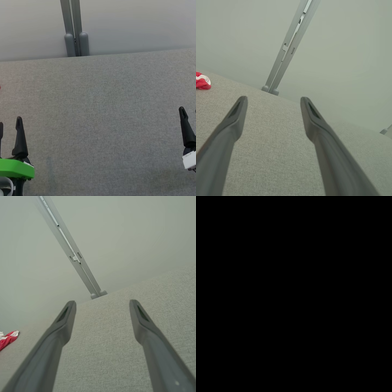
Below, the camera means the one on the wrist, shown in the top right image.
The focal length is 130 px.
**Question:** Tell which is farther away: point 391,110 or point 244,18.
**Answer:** Of point 391,110 and point 244,18, the more distant from the viewpoint is point 391,110.

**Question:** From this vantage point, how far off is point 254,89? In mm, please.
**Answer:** Relative to the camera, point 254,89 sits at a depth of 438 millimeters.

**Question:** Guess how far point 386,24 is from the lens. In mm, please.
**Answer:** Point 386,24 sits 730 millimeters from the camera.

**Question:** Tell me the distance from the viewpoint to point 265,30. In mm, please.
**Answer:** The distance between the lens and point 265,30 is 630 millimeters.

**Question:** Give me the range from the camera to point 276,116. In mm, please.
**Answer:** The estimated depth of point 276,116 from the camera is 359 millimeters.

